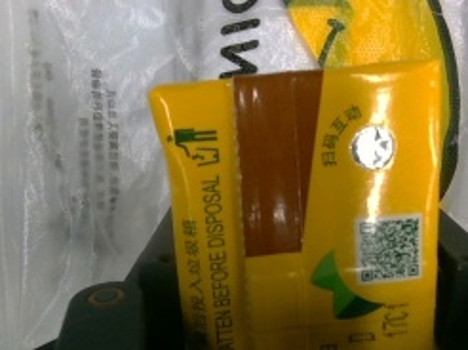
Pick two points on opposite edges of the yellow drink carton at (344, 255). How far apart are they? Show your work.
True size: about 4.3 cm
Edges: (179, 268), (435, 249)
Size in pixels = sqrt((435 - 179)^2 + (268 - 249)^2) = 257 px
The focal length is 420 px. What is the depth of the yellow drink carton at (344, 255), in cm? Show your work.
Distance = focal length * true size / size in pixels = 420 * 4.3 / 257 = 7.0 cm
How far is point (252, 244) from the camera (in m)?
0.067
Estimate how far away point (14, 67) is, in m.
0.147
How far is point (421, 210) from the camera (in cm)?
6.7
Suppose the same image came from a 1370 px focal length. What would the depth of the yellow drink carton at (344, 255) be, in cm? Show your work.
Distance = focal length * true size / size in pixels = 1370 * 4.3 / 257 = 22.9 cm
